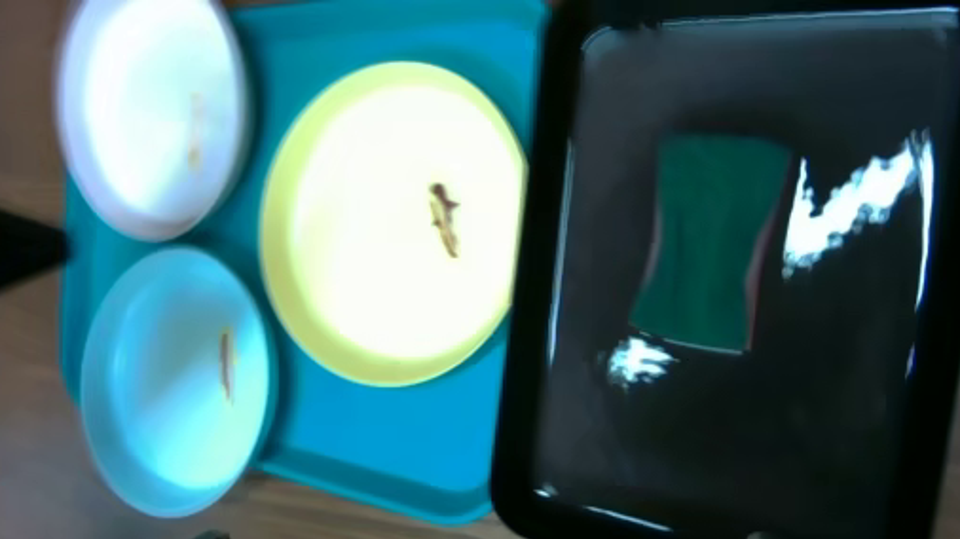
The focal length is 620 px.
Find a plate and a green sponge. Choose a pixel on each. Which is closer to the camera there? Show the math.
Plate: at (391, 190), depth ≈ 37.2 cm
Green sponge: at (721, 177), depth ≈ 27.3 cm
Depths: 27.3 < 37.2
Closer: green sponge
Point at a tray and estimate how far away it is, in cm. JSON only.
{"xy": [387, 446], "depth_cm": 38.3}
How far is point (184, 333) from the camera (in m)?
0.446
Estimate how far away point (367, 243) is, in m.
0.380
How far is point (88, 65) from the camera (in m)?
0.458
